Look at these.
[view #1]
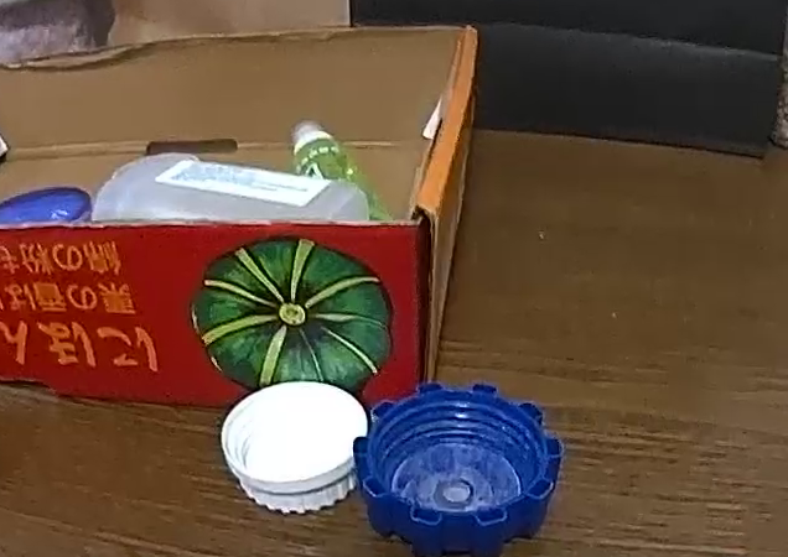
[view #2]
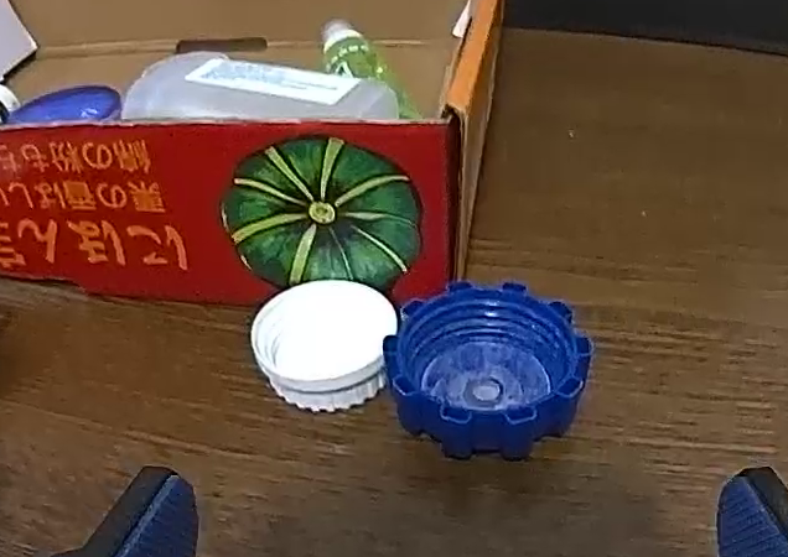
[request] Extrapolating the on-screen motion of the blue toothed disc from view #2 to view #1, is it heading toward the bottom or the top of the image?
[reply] the bottom
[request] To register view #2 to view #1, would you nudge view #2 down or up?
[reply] down
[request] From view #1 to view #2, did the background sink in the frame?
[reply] no
